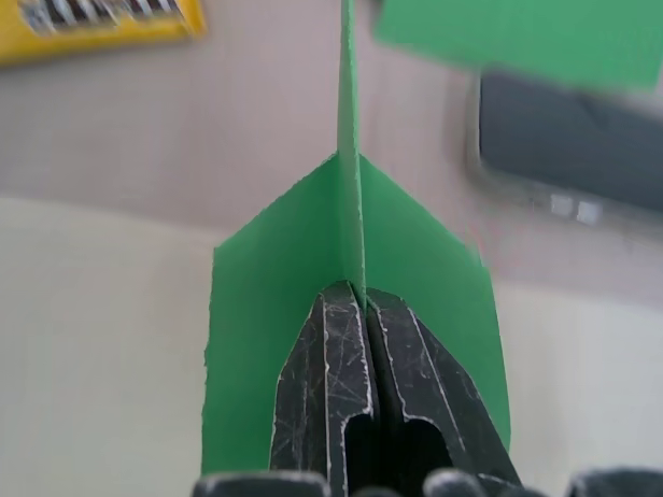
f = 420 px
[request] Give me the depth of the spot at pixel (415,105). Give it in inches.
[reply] That's 8.5 in.
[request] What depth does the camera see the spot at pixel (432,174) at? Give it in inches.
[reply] 7.9 in.
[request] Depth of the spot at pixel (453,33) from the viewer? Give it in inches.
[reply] Approximately 9.2 in.
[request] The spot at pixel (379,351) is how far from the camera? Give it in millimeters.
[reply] Estimated at 68 mm.
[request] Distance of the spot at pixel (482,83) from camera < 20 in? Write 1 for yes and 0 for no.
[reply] 1
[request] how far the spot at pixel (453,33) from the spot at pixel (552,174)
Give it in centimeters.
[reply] About 9.8 cm apart.
